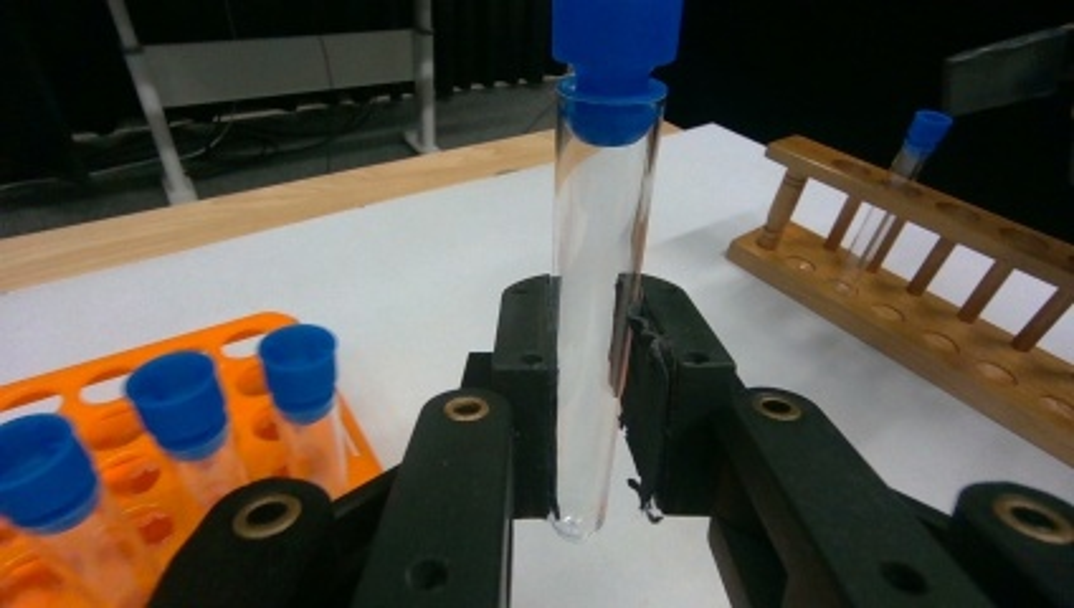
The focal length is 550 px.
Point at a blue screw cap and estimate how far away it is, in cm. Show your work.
Position in the image: (297, 348)
Edges: (297, 325), (297, 421)
Apparent size = 421 - 325 = 96 px
Physical size ~ 2.2 cm
Distance from the camera = focal length * physical size / apparent size = 550 * 2.2 / 96 = 12.6 cm
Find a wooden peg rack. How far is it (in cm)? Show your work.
Position in the image: (986, 363)
Edges: (891, 355), (978, 209)
Apparent size = sqrt((978 - 891)**2 + (355 - 209)**2) = 170 px
Physical size ~ 8.9 cm
Distance from the camera = focal length * physical size / apparent size = 550 * 8.9 / 170 = 28.8 cm
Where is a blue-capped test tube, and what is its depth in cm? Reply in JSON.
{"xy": [614, 36], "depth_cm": 5.8}
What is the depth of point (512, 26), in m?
2.30
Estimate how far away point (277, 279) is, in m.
0.32
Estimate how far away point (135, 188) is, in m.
1.54
